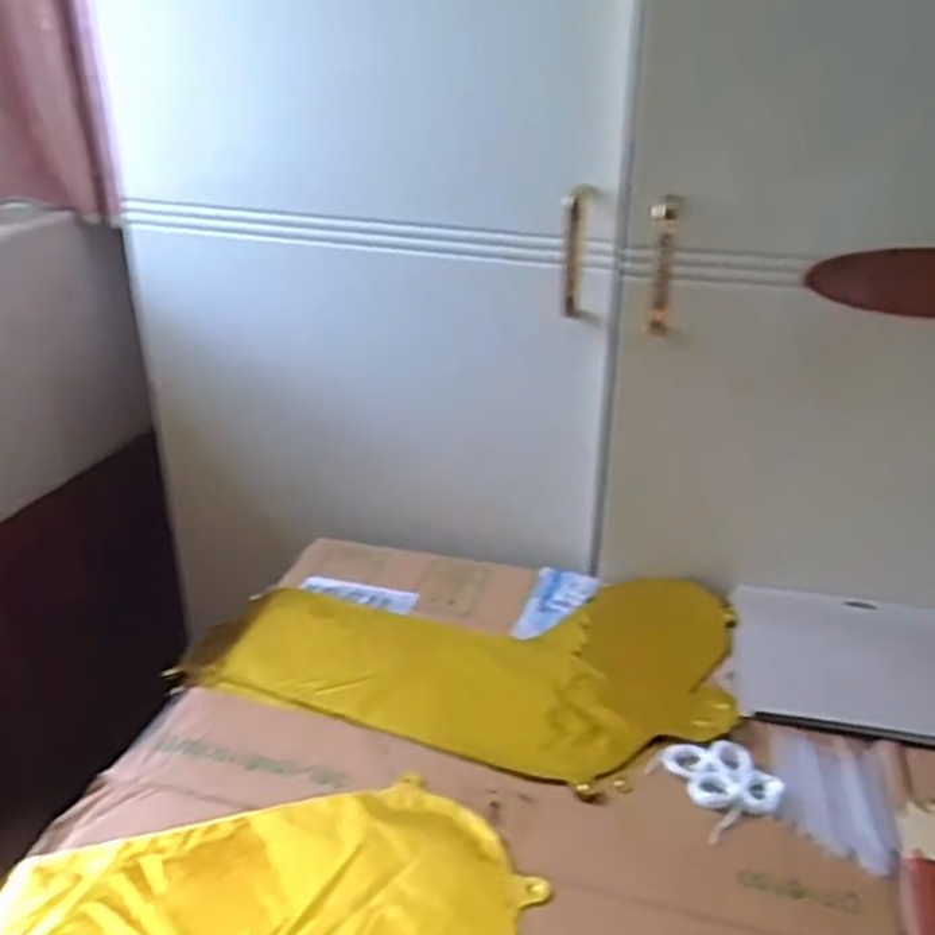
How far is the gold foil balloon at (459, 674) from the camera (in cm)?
69.4
